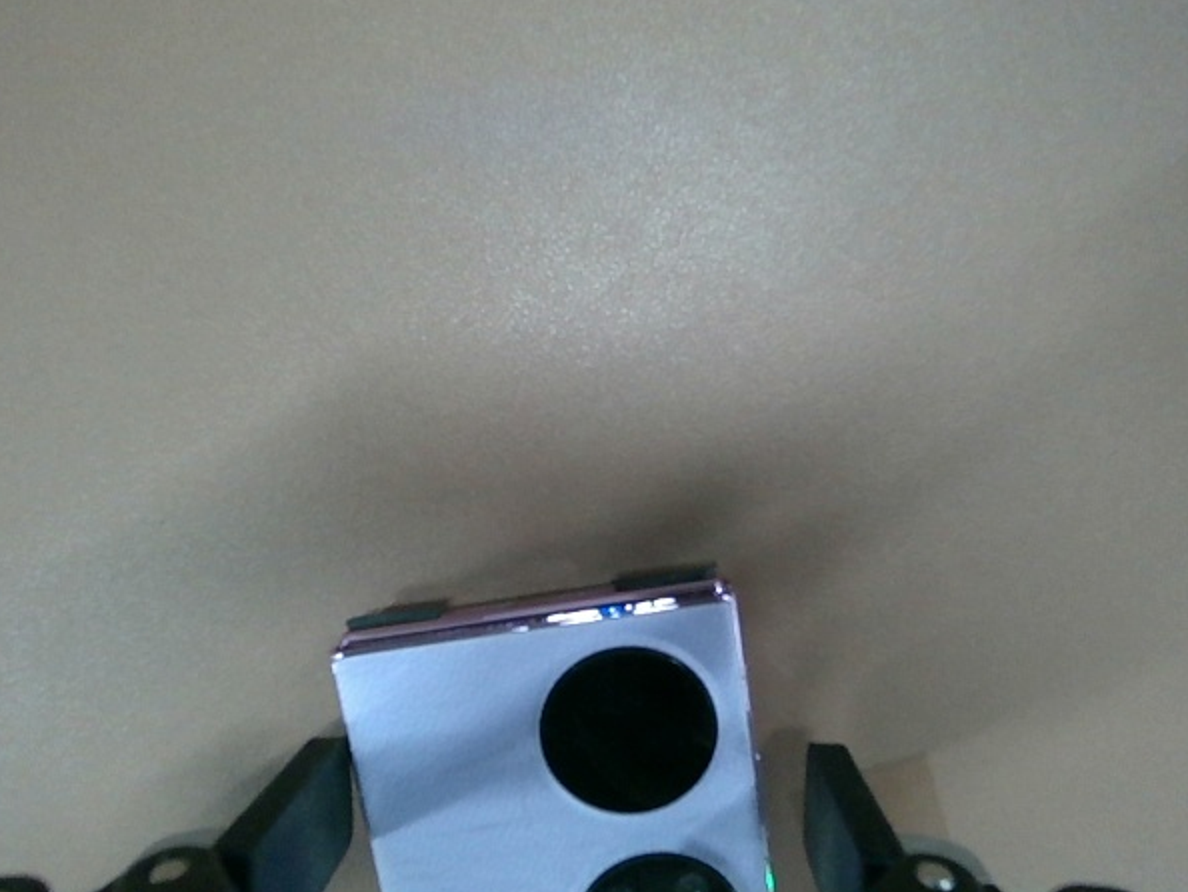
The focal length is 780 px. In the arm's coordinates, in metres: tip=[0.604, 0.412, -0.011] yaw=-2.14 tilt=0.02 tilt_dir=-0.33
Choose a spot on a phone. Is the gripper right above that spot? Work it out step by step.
Phone: pixel (553, 743)
Going straight down, the gripper lands at: (584, 756)
Error right in the image ≈ -0.004 m
Error up in the image ≈ 0.015 m
Image right, in the arm's axes = (cos(yaw), sin(yaw)) = (cos(-2.14), sin(-2.14)) = (-0.539, -0.842)
Image up, in the arm's axes = (-sin(yaw), cos(yaw)) = (0.842, -0.539)
Move = error right × image right + error up × image up = -0.004 × (-0.539, -0.842) + 0.015 × (0.842, -0.539) = (0.015, -0.005) m
New position = tip + move = (0.604, 0.412) + (0.015, -0.005) = (0.619, 0.407) m
Length of the move = √(0.015² + (-0.005)²) = 0.016 m
Lined up (within 0.02 m)? 0.016 < 0.02, so yes
